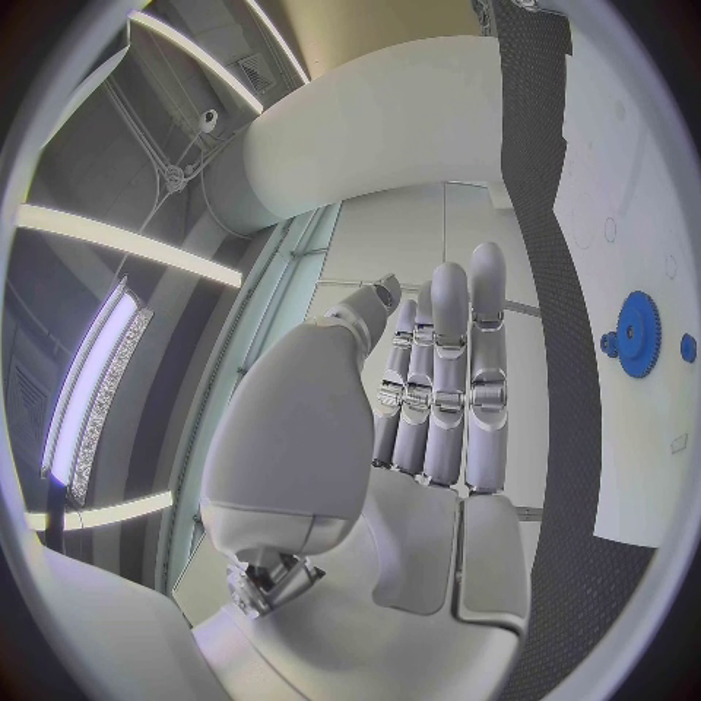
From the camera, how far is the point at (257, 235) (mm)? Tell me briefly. The point at (257, 235) sits 1853 mm from the camera.
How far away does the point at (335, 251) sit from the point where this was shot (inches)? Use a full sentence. The camera is separated from the point at (335, 251) by 60.5 in.
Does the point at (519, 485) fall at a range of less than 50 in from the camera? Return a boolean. True
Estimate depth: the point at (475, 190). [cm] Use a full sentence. From the lens, the point at (475, 190) is about 129.5 cm away.
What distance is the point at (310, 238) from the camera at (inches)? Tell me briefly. The point at (310, 238) is at a depth of 80.4 in.
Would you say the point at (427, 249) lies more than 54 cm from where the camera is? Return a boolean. True
